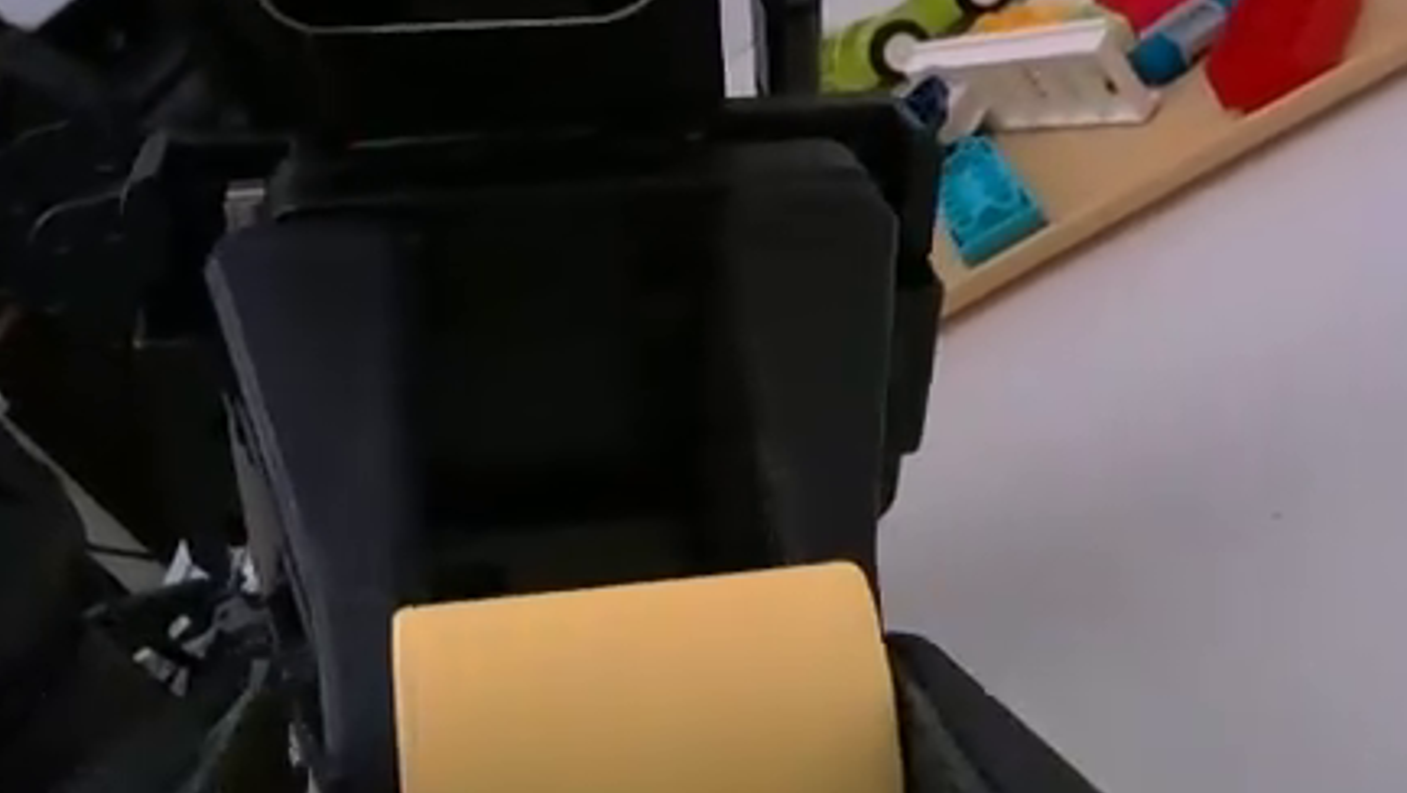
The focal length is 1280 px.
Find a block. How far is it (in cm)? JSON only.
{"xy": [1294, 14], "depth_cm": 42.3}
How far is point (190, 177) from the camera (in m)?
0.16
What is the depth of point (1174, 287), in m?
0.40
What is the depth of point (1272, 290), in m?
0.37
